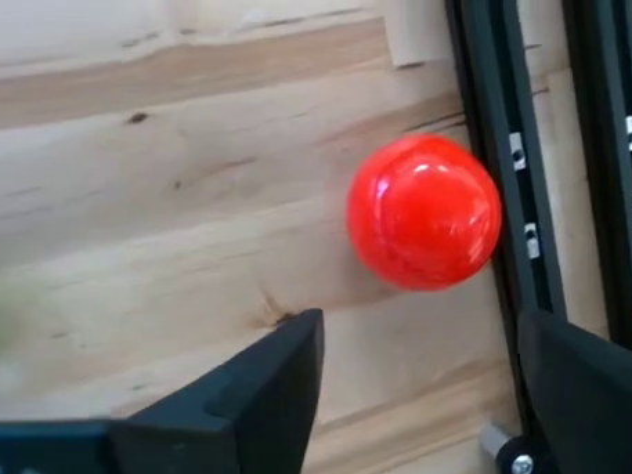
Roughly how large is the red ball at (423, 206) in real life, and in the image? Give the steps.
True size ≈ 5.4 cm
Edges: (423, 134), (423, 289)
Apparent size = 289 − 134 = 155 px
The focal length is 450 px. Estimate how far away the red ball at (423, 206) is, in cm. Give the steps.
Distance from the camera = focal length × true size / apparent size = 450 × 5.4 / 155 = 15.7 cm
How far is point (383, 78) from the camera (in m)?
0.18
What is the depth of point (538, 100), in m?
0.20
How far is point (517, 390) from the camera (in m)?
0.21
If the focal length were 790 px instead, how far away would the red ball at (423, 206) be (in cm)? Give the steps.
Distance from the camera = focal length × true size / apparent size = 790 × 5.4 / 155 = 27.5 cm
